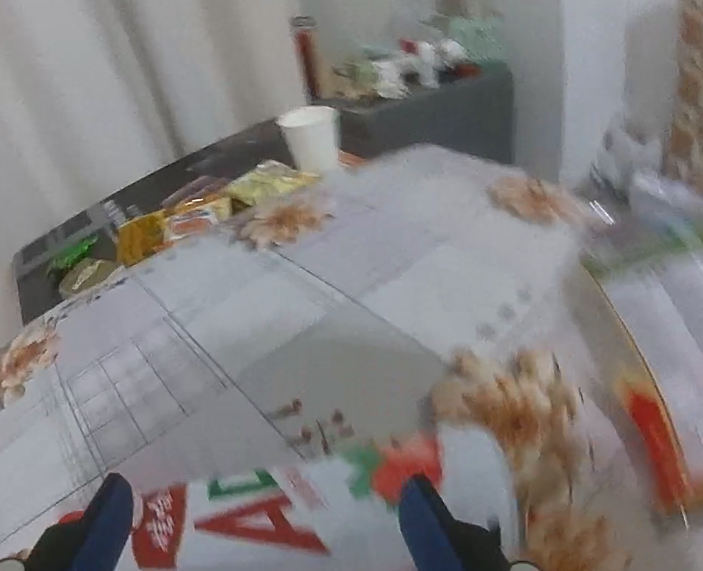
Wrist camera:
need distance the spot at pixel (x=334, y=10) to the spot at pixel (x=4, y=519)
[metres]
It's about 1.214 m.
camera to the spot at pixel (x=491, y=552) distance pls
[metres]
I'd say 0.076 m.
Give me the range from the camera to the spot at pixel (x=334, y=10). [metres]
1.024 m, roughly.
Is the spot at pixel (x=393, y=210) set back farther from the camera than the spot at pixel (x=609, y=264)?
Yes
From the camera's point of view, which is nearer: the spot at pixel (x=481, y=142) or the spot at pixel (x=4, y=519)?
the spot at pixel (x=4, y=519)
Work out how far the spot at pixel (x=260, y=228) is from the camera's viewpoint. [metres]
Roughly 0.415 m.
